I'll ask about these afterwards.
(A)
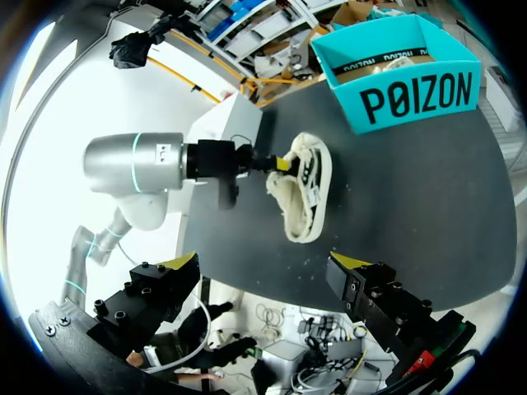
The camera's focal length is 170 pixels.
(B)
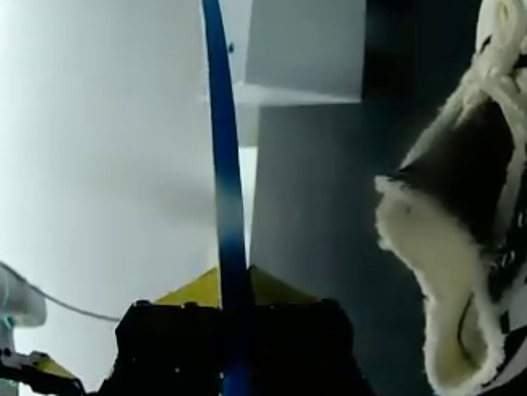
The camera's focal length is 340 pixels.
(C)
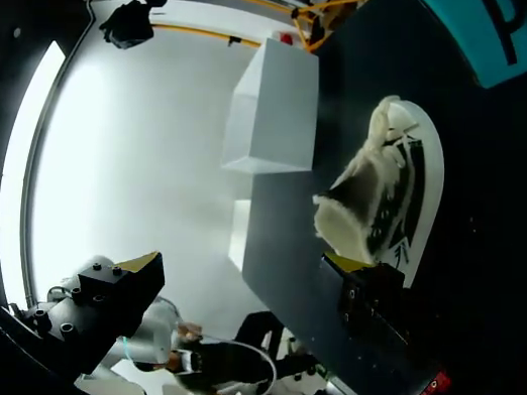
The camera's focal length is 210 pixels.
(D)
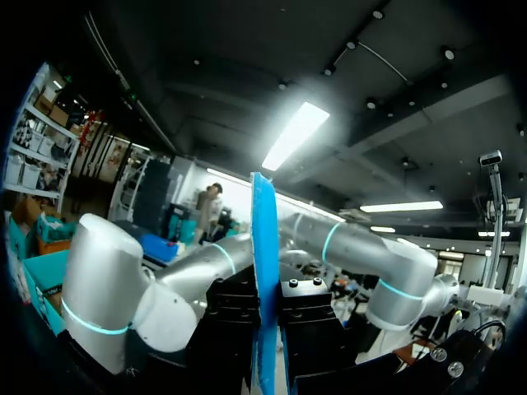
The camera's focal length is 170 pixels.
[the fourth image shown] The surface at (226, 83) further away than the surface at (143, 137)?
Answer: no
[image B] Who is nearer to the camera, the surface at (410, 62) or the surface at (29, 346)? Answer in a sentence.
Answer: The closer one is the surface at (410, 62).
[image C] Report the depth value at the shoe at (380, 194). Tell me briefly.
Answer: Estimated at 16.8 centimeters.
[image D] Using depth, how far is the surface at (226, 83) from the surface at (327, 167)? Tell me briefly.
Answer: Close to 268.3 centimeters.
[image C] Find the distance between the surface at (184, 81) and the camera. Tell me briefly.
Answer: 155.4 centimeters, roughly.
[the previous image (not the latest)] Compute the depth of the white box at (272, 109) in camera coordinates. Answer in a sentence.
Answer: Its depth is about 40.2 centimeters.
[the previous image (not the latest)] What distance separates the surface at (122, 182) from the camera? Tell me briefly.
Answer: 139.0 centimeters.
